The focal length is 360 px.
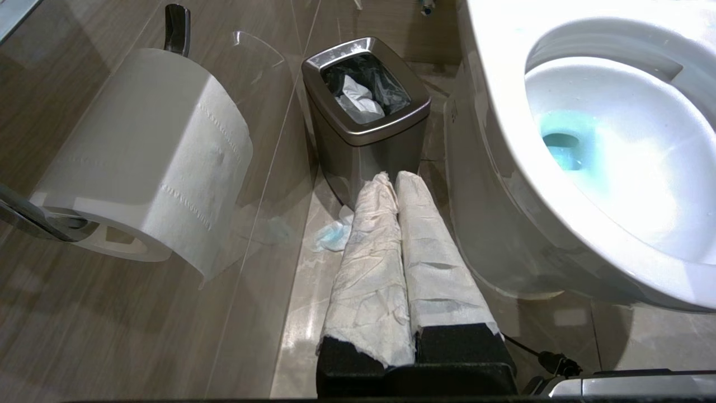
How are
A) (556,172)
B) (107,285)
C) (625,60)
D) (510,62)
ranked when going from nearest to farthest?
(107,285)
(556,172)
(510,62)
(625,60)

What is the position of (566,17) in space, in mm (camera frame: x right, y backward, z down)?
(304, -530, -280)

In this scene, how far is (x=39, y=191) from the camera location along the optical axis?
0.563ft

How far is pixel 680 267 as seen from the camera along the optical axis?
0.350 metres

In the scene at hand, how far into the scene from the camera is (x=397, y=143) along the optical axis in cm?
65.1

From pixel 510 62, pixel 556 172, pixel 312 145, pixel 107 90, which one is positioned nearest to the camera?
pixel 107 90

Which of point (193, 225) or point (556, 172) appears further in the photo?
point (556, 172)

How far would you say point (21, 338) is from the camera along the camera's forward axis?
22.3cm

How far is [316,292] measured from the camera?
0.784 m

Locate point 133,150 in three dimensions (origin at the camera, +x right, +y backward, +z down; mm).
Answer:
(-117, -187, -30)

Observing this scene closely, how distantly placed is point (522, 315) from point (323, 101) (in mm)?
572

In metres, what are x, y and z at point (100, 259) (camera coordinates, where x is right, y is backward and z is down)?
(-0.196, -0.271, 0.039)

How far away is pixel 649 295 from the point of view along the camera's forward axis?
356 mm

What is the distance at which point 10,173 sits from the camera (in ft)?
0.663

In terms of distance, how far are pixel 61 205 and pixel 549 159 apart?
1.424ft

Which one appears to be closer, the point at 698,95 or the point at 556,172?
the point at 556,172

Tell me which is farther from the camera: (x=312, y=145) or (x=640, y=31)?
(x=312, y=145)

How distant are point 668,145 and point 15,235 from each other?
0.761m

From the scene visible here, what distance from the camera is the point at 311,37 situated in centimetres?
74.4

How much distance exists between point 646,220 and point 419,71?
752 millimetres

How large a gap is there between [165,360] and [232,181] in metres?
0.237

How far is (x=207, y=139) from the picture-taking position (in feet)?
0.708
